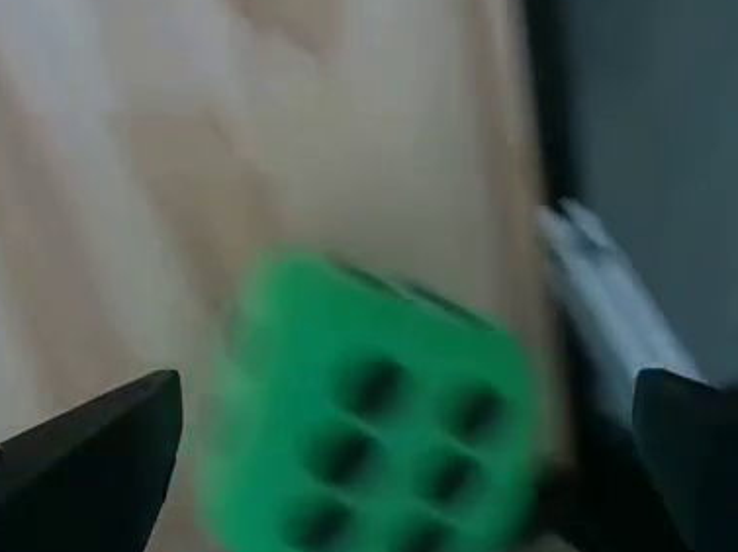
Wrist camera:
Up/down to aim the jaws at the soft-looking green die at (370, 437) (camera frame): Down
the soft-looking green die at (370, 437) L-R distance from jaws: Left: 0.7 cm
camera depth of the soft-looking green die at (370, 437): 15.6 cm
